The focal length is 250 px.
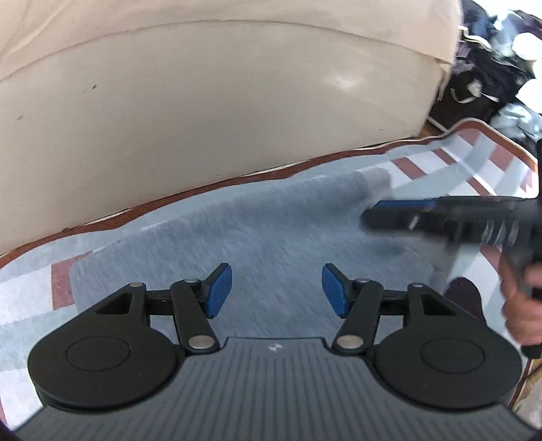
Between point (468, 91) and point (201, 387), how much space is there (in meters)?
0.86

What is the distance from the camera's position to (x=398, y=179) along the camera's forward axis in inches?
17.99

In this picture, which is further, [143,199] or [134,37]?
[143,199]

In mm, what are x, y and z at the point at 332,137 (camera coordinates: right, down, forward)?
(110, -161, 445)

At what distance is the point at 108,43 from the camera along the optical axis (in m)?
0.16

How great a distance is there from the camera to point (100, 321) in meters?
0.06

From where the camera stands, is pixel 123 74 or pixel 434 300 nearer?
pixel 434 300

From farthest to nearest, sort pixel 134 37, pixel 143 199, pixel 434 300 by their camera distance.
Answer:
pixel 143 199, pixel 134 37, pixel 434 300

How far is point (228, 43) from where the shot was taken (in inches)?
9.31

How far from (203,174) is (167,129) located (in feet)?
0.31

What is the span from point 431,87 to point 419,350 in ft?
2.22

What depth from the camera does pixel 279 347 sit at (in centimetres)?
6.2

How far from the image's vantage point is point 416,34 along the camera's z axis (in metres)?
0.34

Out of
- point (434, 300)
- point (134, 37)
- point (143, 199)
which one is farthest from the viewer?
point (143, 199)

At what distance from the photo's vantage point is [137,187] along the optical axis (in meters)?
0.31

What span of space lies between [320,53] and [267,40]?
0.318ft

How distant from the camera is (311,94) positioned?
0.35 meters

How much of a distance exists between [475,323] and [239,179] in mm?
375

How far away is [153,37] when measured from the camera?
0.610ft

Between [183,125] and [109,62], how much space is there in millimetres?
131

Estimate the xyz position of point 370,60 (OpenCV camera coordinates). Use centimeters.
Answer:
(17.4, -29.3, 36.0)

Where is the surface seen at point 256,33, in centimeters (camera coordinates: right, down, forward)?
(-2.1, -23.2, 24.2)
